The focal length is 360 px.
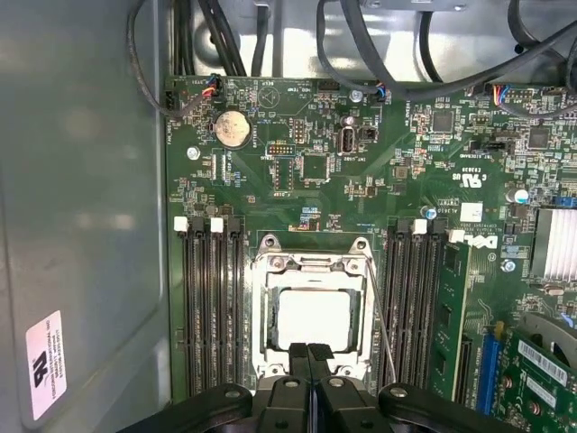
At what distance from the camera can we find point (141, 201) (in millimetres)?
188

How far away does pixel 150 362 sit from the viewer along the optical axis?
209mm

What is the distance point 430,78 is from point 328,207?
0.099m

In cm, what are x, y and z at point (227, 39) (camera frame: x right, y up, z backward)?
(-3.5, 10.9, -21.2)

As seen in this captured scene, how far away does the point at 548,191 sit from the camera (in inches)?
8.50

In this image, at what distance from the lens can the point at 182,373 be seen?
0.765 feet

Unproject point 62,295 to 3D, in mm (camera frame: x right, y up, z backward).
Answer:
(-77, -25, -121)

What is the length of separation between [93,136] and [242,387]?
0.354 feet

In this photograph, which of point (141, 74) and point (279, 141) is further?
point (279, 141)

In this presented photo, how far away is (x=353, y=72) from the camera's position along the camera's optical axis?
0.712 feet

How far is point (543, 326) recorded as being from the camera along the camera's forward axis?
0.188 m

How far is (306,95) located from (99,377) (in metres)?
0.176

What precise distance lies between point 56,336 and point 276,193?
0.133 m

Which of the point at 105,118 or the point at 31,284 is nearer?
the point at 31,284

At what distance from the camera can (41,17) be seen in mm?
108

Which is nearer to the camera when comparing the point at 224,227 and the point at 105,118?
the point at 105,118

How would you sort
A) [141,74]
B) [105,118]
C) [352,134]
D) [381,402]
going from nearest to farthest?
[381,402], [105,118], [141,74], [352,134]

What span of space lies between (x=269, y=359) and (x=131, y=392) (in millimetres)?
82

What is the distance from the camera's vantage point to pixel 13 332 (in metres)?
0.099

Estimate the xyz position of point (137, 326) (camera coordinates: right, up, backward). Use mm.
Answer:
(-78, -55, -186)

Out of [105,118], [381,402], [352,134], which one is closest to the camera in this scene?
[381,402]

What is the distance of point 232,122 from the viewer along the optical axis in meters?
0.204

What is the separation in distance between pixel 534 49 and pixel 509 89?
2.5 centimetres
